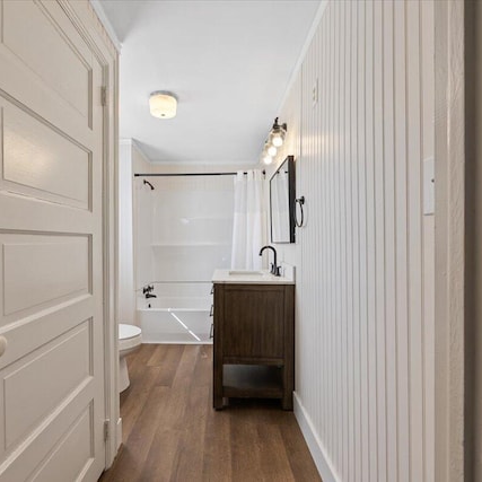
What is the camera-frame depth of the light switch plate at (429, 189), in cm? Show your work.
Opposite edges: (428, 157), (428, 215)
Actual span across the view ~ 13.9 cm
Apparent span = 215 - 157 = 58 px
Focal length ~ 320 px
Depth = focal length * actual span / apparent span = 320 * 13.9 / 58 = 76.7 cm
